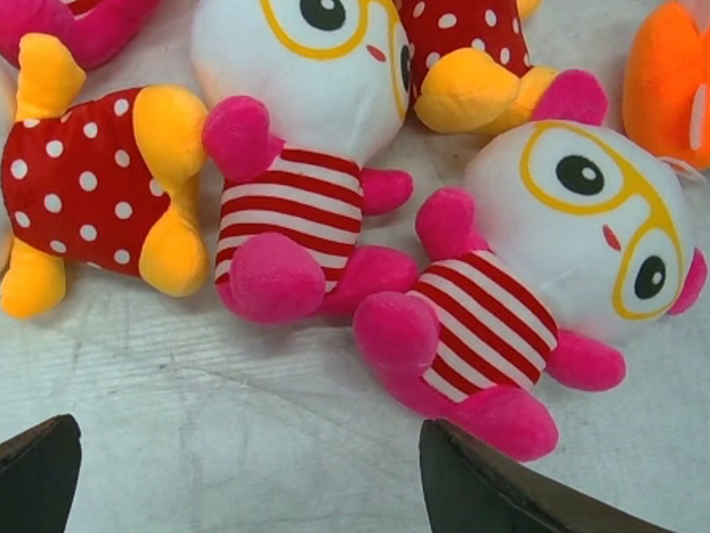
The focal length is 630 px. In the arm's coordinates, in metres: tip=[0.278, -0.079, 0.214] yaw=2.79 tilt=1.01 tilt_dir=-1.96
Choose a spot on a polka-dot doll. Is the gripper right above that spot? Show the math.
Polka-dot doll: pixel (476, 83)
Going straight down, the gripper lands at: (242, 434)
Gap right in the picture ≈ 0.105 m
Gap up in the picture ≈ 0.162 m
Picture right, in the arm's axes = (cos(yaw), sin(yaw)) = (cos(2.79), sin(2.79)) = (-0.939, 0.344)
Picture up, in the arm's axes = (-sin(yaw), cos(yaw)) = (-0.344, -0.939)
Move = gap right × picture right + gap up × picture up = 0.105 × (-0.939, 0.344) + 0.162 × (-0.344, -0.939) = (-0.154, -0.116) m
Target = tip + move = (0.278, -0.079) + (-0.154, -0.116) = (0.124, -0.195) m
Length of the move = √((-0.154)² + (-0.116)²) = 0.193 m
Lined up (within 0.02 m)? 0.193 ≥ 0.02, so no
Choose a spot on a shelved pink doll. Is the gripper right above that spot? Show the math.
Shelved pink doll: pixel (93, 8)
Going straight down, the gripper lands at: (242, 434)
Gap right in the picture ≈ -0.081 m
Gap up in the picture ≈ 0.214 m
Picture right, in the arm's axes = (cos(yaw), sin(yaw)) = (cos(2.79), sin(2.79)) = (-0.939, 0.344)
Picture up, in the arm's axes = (-sin(yaw), cos(yaw)) = (-0.344, -0.939)
Move = gap right × picture right + gap up × picture up = -0.081 × (-0.939, 0.344) + 0.214 × (-0.344, -0.939) = (0.002, -0.229) m
Target = tip + move = (0.278, -0.079) + (0.002, -0.229) = (0.280, -0.308) m
Length of the move = √(0.002² + (-0.229)²) = 0.229 m
Lined up (within 0.02 m)? 0.229 ≥ 0.02, so no
